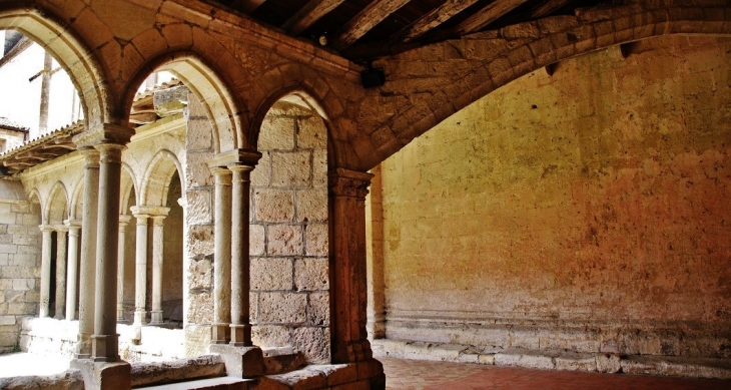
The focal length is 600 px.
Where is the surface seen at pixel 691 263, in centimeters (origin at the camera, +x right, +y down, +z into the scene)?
(306, 64, 561)

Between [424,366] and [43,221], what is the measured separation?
706 centimetres

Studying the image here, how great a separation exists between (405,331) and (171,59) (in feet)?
16.3

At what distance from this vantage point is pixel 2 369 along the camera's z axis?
7.81 meters

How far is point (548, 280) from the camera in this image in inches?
254

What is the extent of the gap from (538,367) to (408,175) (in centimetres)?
292

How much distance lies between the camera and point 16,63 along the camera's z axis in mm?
13008

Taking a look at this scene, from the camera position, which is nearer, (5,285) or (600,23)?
(600,23)

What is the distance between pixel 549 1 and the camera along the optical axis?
4.36 meters

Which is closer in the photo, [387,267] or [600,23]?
[600,23]

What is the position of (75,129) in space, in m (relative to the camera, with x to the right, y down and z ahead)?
(-3.47, -0.78, 7.15)

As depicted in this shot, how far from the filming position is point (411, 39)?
4738 millimetres

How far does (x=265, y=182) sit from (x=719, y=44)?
4.42 metres

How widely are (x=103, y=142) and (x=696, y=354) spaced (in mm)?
5239

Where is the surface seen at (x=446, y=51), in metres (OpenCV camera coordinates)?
(0.64, -1.13, 4.73)

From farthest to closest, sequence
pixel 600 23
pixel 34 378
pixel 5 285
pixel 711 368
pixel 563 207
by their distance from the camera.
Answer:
1. pixel 5 285
2. pixel 563 207
3. pixel 711 368
4. pixel 600 23
5. pixel 34 378

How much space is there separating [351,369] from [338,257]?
0.83m

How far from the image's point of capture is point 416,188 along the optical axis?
7707 millimetres

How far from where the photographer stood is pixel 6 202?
10.3m

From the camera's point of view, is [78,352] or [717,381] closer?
[78,352]

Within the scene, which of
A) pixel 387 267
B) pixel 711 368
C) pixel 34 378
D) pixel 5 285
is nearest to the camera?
pixel 34 378

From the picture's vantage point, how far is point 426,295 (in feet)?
24.4

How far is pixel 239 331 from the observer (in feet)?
12.6
